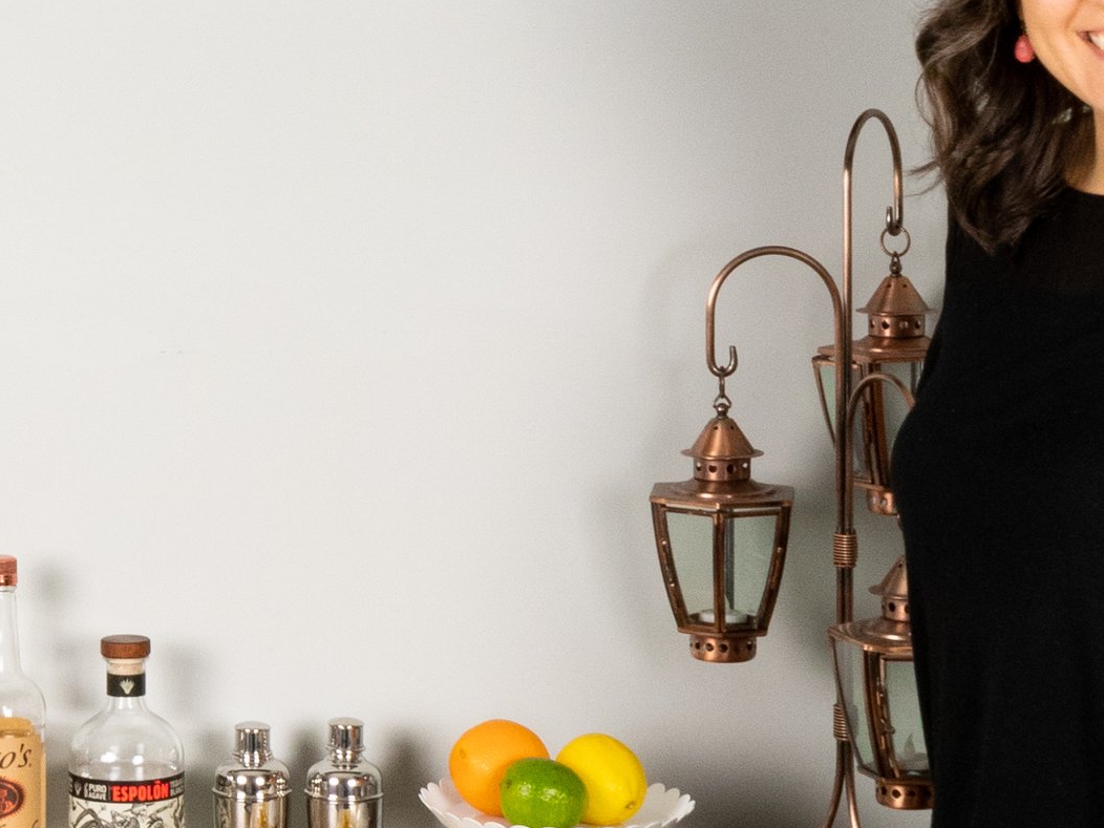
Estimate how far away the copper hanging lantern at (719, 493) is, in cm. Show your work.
Endpoints: (711, 371), (757, 646)
Actual span ≈ 22.1 cm
Span in pixels = √((757 − 711)² + (646 − 371)²) = 279 px
Focal length ≈ 3270 px
Distance from the camera = focal length × actual span ÷ span in pixels = 3270 × 22.1 ÷ 279 = 259.0 cm
